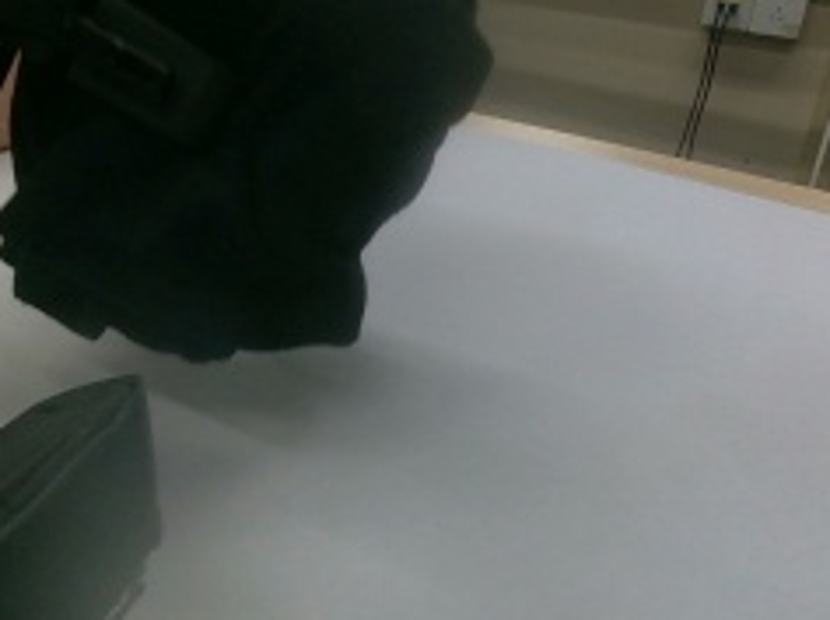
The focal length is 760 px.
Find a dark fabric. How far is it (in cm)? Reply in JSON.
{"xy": [180, 243], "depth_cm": 19.9}
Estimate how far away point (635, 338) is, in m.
0.299
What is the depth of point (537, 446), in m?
0.239
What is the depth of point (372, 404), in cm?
25.2
